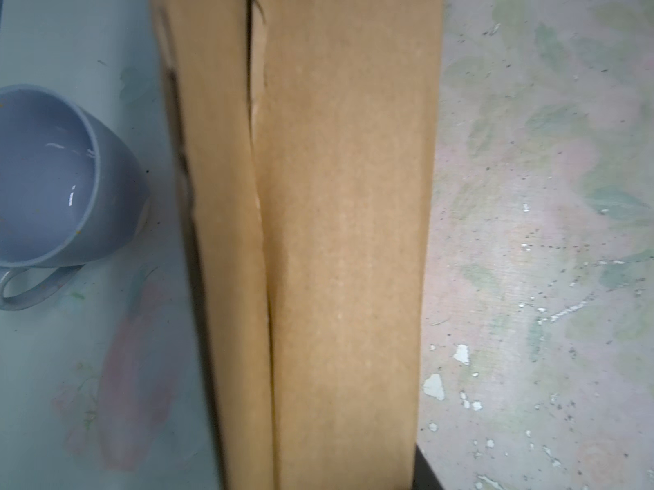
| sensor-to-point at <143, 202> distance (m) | 0.241 |
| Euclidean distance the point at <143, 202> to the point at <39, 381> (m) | 0.198 |
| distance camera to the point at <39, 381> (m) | 0.267 |
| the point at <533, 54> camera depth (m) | 0.240 |
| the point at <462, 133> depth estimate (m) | 0.241 |
